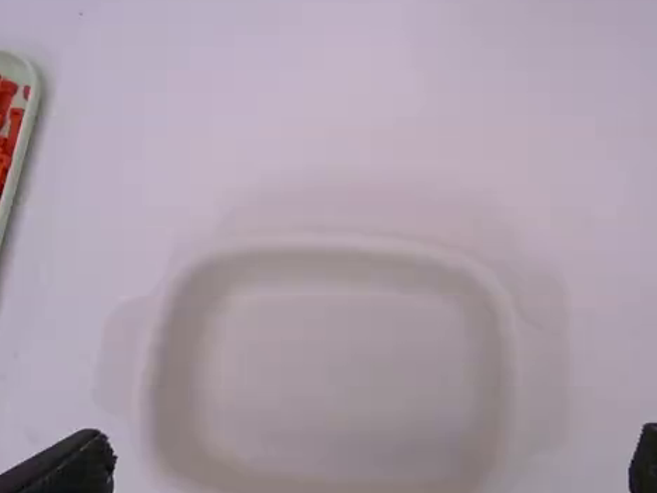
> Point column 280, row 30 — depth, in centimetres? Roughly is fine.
39cm.
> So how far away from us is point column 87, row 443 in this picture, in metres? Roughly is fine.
0.09m.
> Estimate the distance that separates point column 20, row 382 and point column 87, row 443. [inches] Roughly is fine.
11in.
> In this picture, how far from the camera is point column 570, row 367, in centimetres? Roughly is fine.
30cm.
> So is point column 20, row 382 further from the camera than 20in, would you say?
No.
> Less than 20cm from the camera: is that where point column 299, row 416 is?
No.
